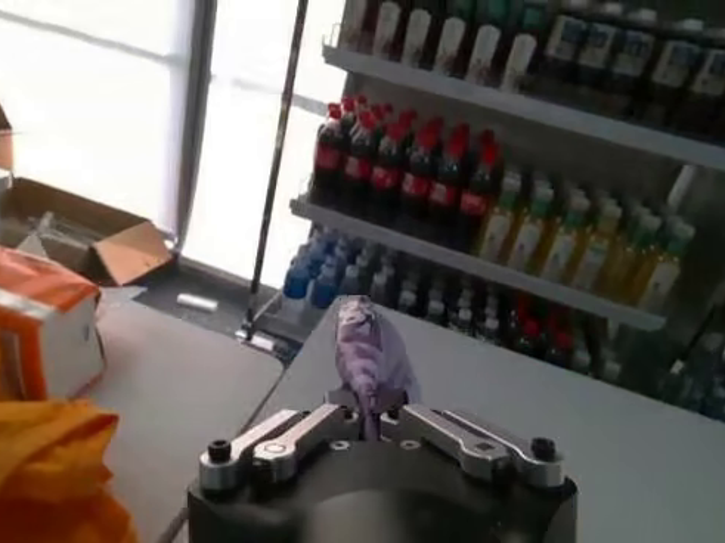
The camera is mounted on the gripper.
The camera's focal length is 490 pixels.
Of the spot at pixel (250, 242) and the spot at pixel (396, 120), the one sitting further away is the spot at pixel (250, 242).
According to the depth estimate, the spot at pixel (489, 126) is 1.35 m from the camera.
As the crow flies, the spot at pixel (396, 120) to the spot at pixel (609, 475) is 0.97 m.
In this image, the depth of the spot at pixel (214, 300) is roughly 2.02 m.
